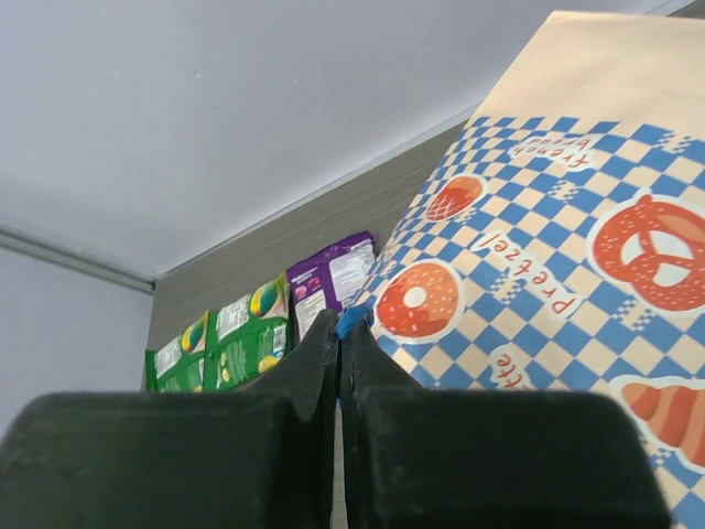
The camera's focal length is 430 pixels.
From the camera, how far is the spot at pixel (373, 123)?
Maybe 0.566 m.
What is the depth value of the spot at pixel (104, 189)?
That's 0.644 m.
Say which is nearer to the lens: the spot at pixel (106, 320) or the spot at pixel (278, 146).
The spot at pixel (278, 146) is closer to the camera.
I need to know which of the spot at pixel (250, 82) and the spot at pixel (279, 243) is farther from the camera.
That would be the spot at pixel (279, 243).
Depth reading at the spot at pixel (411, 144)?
The depth is 0.575 m.
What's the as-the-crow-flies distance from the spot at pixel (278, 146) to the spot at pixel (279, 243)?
It's about 0.149 m.
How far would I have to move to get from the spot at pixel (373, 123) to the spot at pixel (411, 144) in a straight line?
Around 0.057 m, point to point.
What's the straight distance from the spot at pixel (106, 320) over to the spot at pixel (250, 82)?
Close to 0.559 m.
